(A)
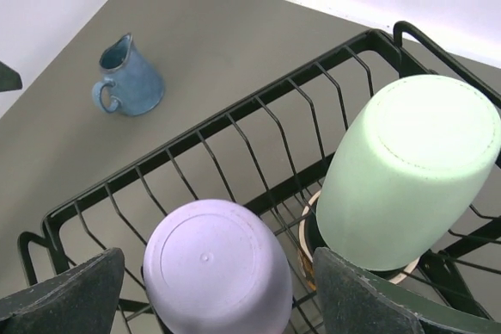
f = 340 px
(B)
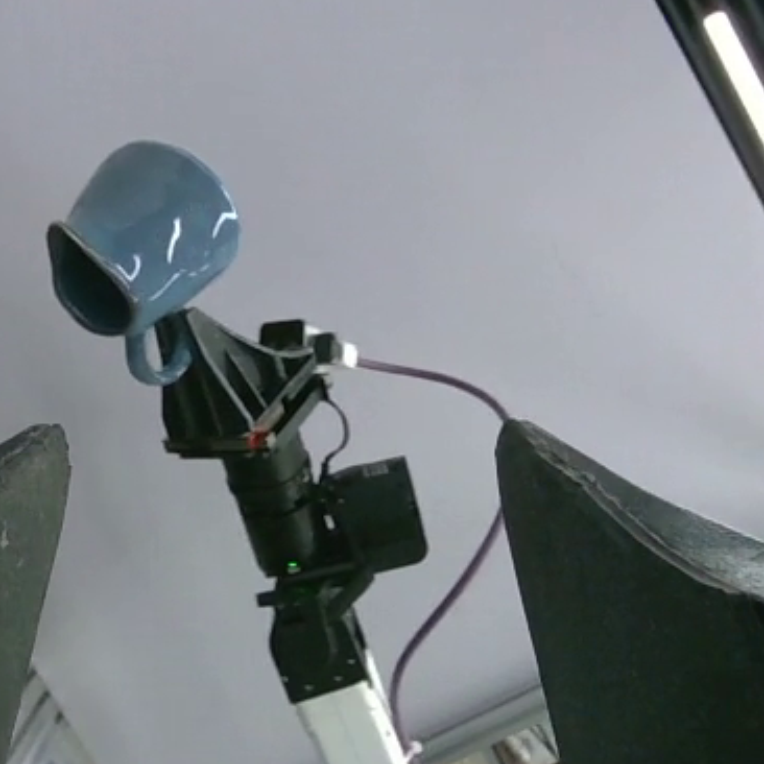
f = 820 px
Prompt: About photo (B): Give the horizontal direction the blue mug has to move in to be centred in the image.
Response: right

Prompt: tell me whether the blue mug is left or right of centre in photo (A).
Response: left

